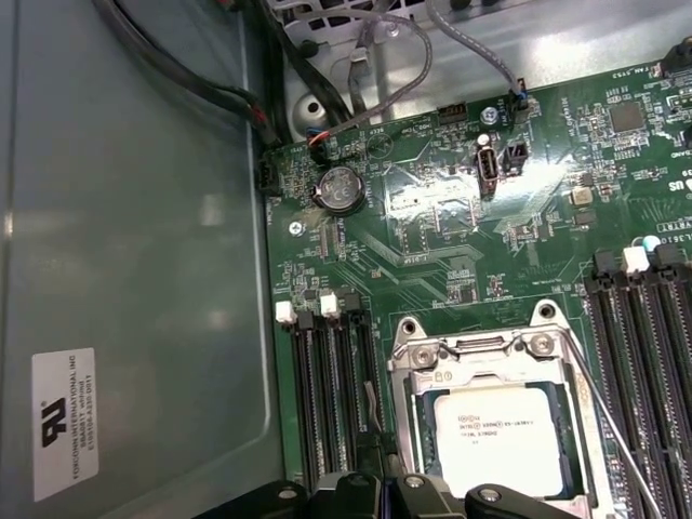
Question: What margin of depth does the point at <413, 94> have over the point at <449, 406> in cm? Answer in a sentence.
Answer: Depth-wise, the point at <413, 94> exceeds the point at <449, 406> by 4.3 cm.

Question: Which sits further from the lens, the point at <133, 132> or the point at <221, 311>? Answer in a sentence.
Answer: Looking at the point at <221, 311> and the point at <133, 132>, the one further back is the point at <221, 311>.

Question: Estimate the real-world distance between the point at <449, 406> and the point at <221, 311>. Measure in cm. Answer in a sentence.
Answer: A straight line from the point at <449, 406> to the point at <221, 311> would be 9.6 cm long.

